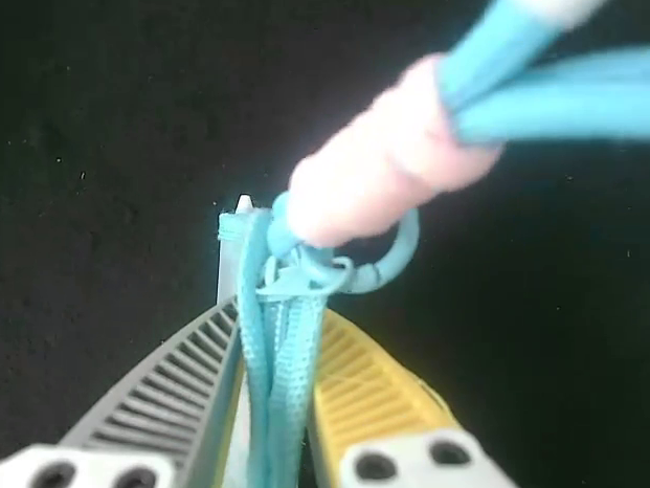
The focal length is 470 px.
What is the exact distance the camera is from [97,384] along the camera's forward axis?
270 millimetres

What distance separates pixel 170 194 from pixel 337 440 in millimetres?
223

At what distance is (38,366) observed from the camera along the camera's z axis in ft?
0.921

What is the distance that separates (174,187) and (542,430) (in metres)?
0.227

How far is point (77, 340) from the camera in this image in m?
0.278

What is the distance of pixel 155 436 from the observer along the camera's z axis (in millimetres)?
86

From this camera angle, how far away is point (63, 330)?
28.1cm

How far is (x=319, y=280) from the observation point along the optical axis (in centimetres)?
11.3

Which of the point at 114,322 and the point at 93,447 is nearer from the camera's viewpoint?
the point at 93,447

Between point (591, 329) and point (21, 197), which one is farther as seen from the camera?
point (21, 197)

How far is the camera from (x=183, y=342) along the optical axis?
11.2 centimetres

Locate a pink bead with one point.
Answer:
(381, 179)

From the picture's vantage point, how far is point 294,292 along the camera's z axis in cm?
11.2

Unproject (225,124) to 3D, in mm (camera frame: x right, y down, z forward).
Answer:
(-59, -71, 279)

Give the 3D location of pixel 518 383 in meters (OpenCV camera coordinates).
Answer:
(0.087, 0.063, 0.220)

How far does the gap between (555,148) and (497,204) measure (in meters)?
0.038

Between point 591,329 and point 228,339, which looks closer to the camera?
point 228,339

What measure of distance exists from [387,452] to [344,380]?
29 millimetres
